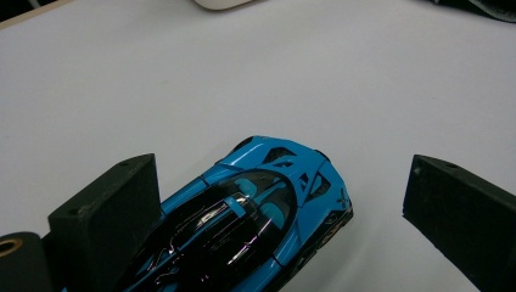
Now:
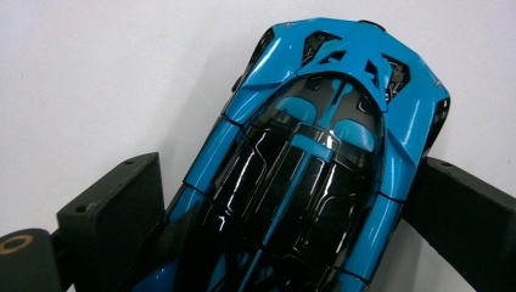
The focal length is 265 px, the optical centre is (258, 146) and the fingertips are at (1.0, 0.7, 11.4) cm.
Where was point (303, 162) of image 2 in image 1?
[224, 212]
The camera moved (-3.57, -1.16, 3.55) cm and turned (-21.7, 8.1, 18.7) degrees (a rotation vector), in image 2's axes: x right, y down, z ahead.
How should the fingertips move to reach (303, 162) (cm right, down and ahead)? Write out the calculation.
Match in image 1: (224, 212)
Lens distortion: small
Corrected for the turn = (224, 212) rotated by (21.7, -8.1, -18.7) degrees = (194, 126)
Disparity in x = 194 - 303 = -109 px
Pixels from centre = 194 - 258 = -64 px
Depth = (focal length · move right - pixels from centre · move ahead) / disparity = (265 · (-3.57) - (-64) · 3.55) / (-109) = (-946.05 - (-227.2)) / (-109) = -718.85 / (-109) = 6.6 cm
Right of the camera = (x - centre x) · depth / focal length = (303 - 258) · 6.6 / 265 = 1.1 cm
Down from the camera = (y - centre y) · depth / focal length = (162 - 146) · 6.6 / 265 = 0.4 cm
Offset = (right, down, depth) - fingertips = (1.1, 0.4, 6.6) - (1.0, 0.7, 11.4) = (0.1, -0.3, -4.8) cm
Between the fingers? maybe
